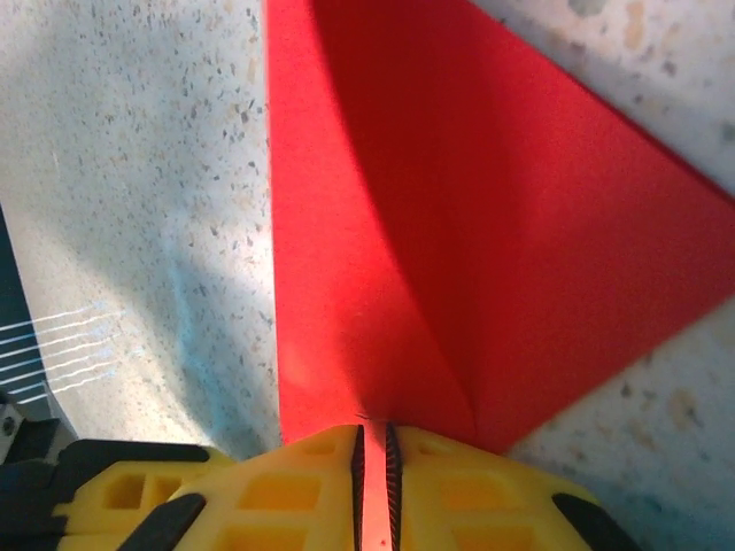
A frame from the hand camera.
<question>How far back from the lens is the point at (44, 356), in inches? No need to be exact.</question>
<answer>22 inches</answer>
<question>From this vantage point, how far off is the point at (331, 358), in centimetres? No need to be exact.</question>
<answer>9 centimetres</answer>
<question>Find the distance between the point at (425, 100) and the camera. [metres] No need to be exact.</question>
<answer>0.06 metres</answer>
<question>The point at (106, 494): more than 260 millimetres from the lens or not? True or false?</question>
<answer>False</answer>
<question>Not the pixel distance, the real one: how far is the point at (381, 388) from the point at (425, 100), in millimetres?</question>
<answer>52 millimetres</answer>
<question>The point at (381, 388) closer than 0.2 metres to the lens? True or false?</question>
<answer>True</answer>
